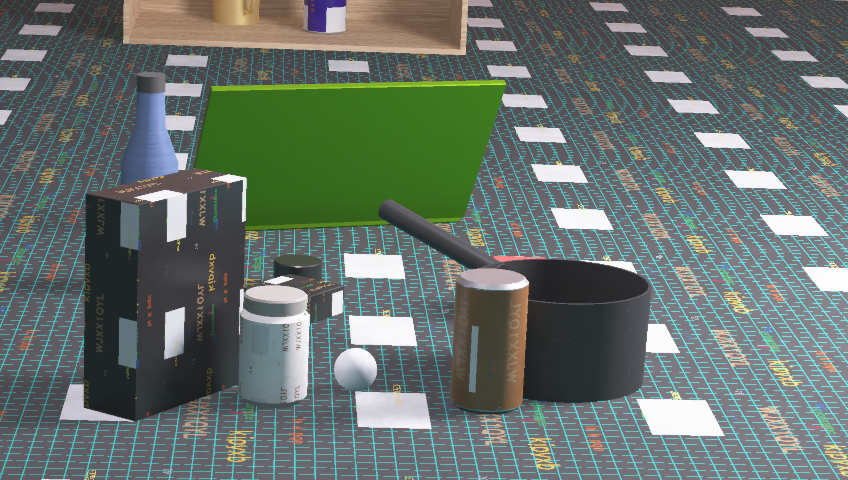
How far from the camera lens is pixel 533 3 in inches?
189.38

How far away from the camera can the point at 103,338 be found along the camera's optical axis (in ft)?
7.114

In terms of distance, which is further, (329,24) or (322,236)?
(329,24)

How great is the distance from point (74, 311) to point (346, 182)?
1.529 feet

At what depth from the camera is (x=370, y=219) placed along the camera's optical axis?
2919 mm

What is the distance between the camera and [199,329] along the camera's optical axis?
2.220m

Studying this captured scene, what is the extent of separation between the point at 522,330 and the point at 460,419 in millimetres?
98

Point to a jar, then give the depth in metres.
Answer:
[273, 346], 2.201 metres

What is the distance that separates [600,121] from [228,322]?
4.831 ft

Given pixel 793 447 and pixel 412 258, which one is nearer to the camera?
pixel 793 447

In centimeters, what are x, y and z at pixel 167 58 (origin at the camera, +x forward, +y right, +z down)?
(401.0, -41.8, -29.6)

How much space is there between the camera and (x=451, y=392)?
2.247 meters

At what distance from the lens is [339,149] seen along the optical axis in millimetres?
2819

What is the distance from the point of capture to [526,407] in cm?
225.5

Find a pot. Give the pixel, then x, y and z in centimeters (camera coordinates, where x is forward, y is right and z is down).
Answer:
(563, 333), at (225.6, 12.8, 8.6)

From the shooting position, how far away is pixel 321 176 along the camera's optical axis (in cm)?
284.3

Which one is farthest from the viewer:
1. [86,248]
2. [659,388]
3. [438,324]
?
[438,324]

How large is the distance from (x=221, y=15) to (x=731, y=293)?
6.007 feet

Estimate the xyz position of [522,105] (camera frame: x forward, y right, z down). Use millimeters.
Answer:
(3737, 150, -204)
